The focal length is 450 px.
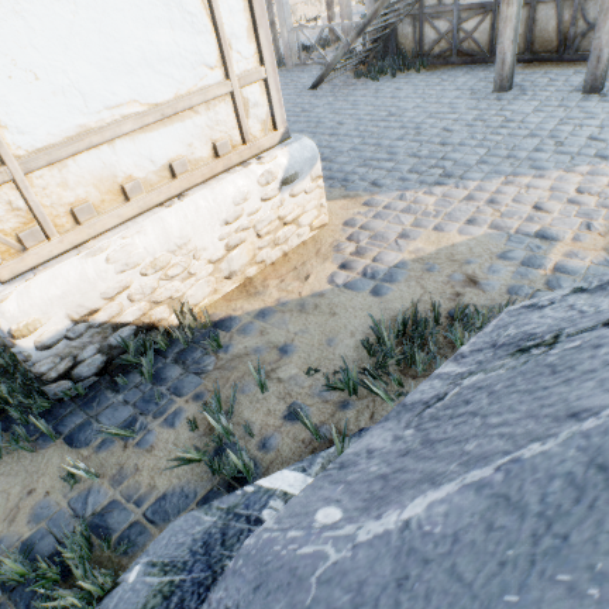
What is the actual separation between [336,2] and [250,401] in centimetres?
3935

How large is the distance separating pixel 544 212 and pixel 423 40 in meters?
7.26

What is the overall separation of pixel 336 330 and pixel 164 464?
1.69 meters

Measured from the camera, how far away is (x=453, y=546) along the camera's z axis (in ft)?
3.91

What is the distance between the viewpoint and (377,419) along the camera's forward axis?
3003 millimetres

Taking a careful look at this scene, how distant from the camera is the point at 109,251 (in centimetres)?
356

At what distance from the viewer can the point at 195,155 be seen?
4.11 meters

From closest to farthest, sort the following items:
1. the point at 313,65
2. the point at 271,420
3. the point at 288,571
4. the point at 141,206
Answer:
the point at 288,571, the point at 271,420, the point at 141,206, the point at 313,65

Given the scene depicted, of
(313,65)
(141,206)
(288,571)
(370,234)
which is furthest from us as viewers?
(313,65)

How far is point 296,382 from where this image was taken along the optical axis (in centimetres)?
339

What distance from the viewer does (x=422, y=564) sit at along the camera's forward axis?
1207mm

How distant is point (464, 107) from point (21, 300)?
726cm

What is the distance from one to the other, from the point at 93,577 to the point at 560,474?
2.28 m

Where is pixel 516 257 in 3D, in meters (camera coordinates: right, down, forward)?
(1.94, -0.42, 4.19)

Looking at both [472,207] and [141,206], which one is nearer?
[141,206]

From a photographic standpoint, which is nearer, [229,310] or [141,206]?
[141,206]

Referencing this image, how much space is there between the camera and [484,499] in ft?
3.89

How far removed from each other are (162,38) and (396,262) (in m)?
2.73

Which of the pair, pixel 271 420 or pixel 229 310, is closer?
pixel 271 420

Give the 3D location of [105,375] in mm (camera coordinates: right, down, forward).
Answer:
(-1714, 619, 3817)

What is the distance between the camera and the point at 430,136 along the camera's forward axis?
22.9ft

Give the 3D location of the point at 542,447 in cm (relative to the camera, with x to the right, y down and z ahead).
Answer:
(63, 38, 118)

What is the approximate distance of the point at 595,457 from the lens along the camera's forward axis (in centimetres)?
112
